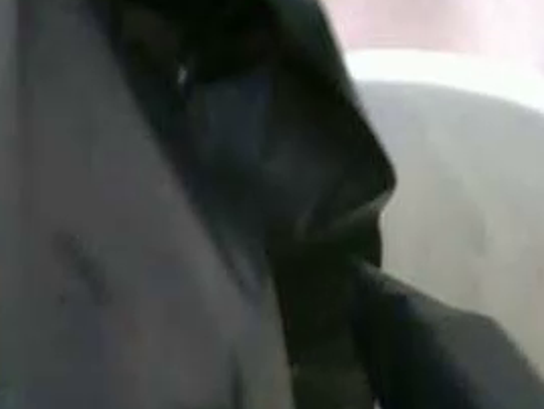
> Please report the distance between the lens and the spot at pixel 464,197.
about 282 millimeters
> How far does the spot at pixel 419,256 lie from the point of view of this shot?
about 305 millimeters
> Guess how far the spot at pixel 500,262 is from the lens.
about 289 millimeters
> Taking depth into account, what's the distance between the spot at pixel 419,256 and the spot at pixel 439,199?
about 27 millimeters
